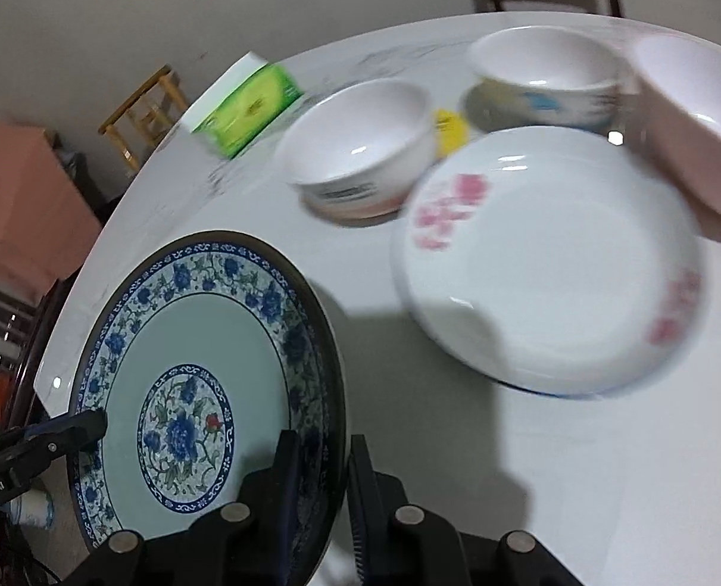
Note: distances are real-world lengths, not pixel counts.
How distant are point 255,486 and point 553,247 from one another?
7.58 inches

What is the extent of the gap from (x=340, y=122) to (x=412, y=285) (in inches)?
6.21

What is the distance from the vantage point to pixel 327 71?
17.67 inches

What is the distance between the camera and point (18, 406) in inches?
46.21

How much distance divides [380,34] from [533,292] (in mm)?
480

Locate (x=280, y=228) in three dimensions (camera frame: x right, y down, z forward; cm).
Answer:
(-6.7, -5.6, 30.1)

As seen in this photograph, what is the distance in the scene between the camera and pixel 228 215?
0.353 metres

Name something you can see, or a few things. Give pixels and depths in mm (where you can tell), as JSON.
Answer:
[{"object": "white bowl", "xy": [362, 143], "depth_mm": 276}, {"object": "blue-patterned bowl", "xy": [540, 77], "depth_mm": 245}, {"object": "pink bowl", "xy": [719, 119]}, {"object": "blue-and-white floral plate", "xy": [183, 339], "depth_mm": 172}]

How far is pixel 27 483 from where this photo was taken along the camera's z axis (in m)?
0.105

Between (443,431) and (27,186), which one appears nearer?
(443,431)

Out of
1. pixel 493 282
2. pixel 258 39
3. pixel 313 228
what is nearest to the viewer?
pixel 493 282

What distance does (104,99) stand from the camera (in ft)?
4.320

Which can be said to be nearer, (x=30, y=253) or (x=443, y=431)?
(x=443, y=431)

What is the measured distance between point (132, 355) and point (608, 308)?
0.867 feet

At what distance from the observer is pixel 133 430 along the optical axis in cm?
16.6

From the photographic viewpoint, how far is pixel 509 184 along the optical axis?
0.706 feet

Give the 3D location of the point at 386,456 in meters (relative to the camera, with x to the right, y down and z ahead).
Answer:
(0.015, 0.082, 0.173)

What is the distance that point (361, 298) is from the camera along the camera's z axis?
9.03 inches
